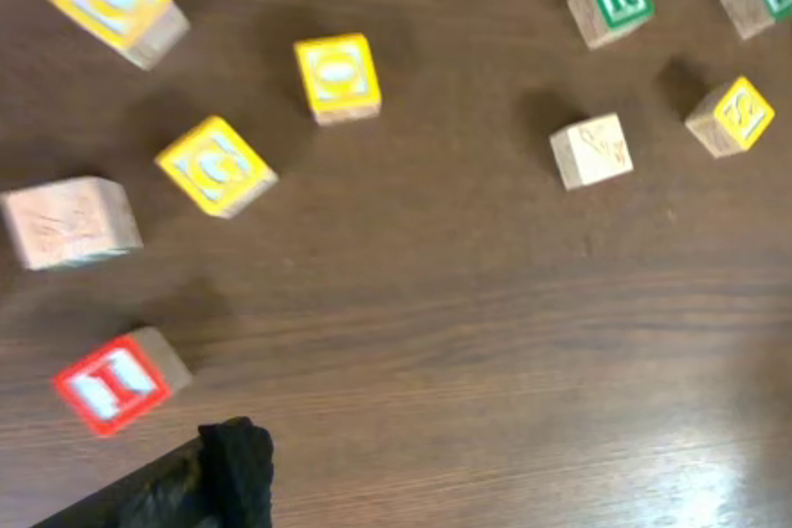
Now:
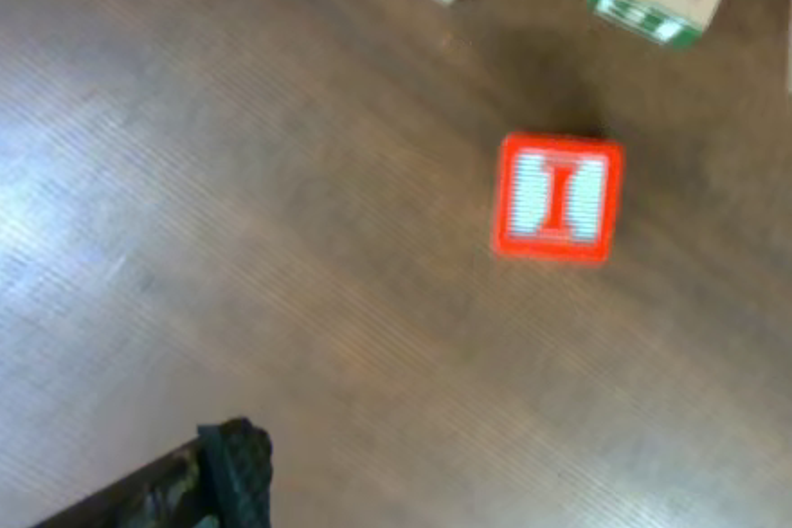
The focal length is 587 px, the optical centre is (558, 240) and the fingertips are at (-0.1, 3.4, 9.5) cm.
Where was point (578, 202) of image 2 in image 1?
[129, 377]
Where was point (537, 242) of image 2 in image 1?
[123, 413]
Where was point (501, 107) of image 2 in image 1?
[64, 355]
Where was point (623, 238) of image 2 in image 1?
[204, 362]
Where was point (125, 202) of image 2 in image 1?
out of view
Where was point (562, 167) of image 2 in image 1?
[100, 369]
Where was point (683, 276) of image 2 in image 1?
[258, 351]
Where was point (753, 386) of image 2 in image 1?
[374, 363]
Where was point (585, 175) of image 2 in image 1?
[120, 362]
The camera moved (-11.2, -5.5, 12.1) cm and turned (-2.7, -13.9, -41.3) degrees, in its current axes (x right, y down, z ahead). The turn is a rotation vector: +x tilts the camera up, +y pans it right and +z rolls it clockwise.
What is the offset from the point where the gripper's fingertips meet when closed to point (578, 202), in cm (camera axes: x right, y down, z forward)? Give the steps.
Same point in image 1: (129, 377)
Lens distortion: small
With the camera's turn undone = (129, 377) rotated by (2.7, 13.9, 41.3) degrees = (331, 104)
Disparity in x = 331 - 578 = -247 px
Pixels from centre = 331 - 558 = -227 px
Depth = (focal length * move right - pixels from centre * move ahead) / disparity = (587 * (-11.2) - (-227) * 12.1) / (-247) = (-6574.4 - (-2746.7)) / (-247) = -3827.7 / (-247) = 15.5 cm
Right of the camera = (x - centre x) * depth / focal length = (578 - 558) * 15.5 / 587 = 0.5 cm
Down from the camera = (y - centre y) * depth / focal length = (202 - 240) * 15.5 / 587 = -1.0 cm
Offset = (right, down, depth) - fingertips = (0.5, -1.0, 15.5) - (-0.1, 3.4, 9.5) = (0.6, -4.4, 6.0) cm
Is that point where the fingertips would close? no
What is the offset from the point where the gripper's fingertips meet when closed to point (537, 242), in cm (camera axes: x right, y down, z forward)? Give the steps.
Same point in image 1: (123, 413)
Lens distortion: small
With the camera's turn undone = (123, 413) rotated by (2.7, 13.9, 41.3) degrees = (309, 126)
Disparity in x = 309 - 537 = -228 px
Pixels from centre = 309 - 558 = -249 px
Depth = (focal length * move right - pixels from centre * move ahead) / disparity = (587 * (-11.2) - (-249) * 12.1) / (-228) = (-6574.4 - (-3012.9)) / (-228) = -3561.5 / (-228) = 15.6 cm
Right of the camera = (x - centre x) * depth / focal length = (537 - 558) * 15.6 / 587 = -0.6 cm
Down from the camera = (y - centre y) * depth / focal length = (242 - 240) * 15.6 / 587 = 0.1 cm
Offset = (right, down, depth) - fingertips = (-0.6, 0.1, 15.6) - (-0.1, 3.4, 9.5) = (-0.5, -3.3, 6.1) cm
Is that point where the fingertips would close? no
